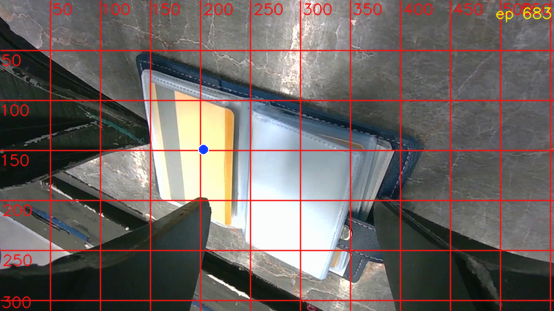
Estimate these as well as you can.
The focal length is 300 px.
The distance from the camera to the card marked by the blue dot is 16.9 cm.
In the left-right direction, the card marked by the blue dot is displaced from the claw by 5.0 cm left.
